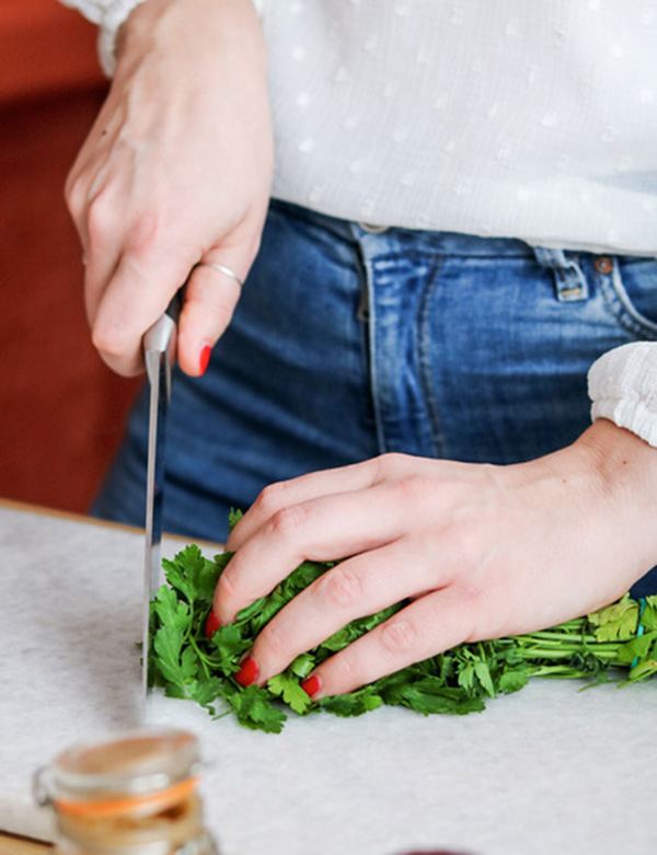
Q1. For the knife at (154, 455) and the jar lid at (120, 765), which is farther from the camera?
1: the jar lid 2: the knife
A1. 2

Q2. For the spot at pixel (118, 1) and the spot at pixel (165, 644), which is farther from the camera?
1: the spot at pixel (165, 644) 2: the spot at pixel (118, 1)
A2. 2

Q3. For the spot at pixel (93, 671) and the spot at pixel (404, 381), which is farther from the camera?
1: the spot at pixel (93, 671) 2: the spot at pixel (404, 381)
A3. 2

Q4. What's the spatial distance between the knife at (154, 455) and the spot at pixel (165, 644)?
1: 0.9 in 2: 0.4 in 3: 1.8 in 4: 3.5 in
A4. 4

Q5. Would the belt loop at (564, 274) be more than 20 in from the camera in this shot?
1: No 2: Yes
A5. 2

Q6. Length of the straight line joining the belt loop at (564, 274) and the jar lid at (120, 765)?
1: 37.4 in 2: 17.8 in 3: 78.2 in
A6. 2

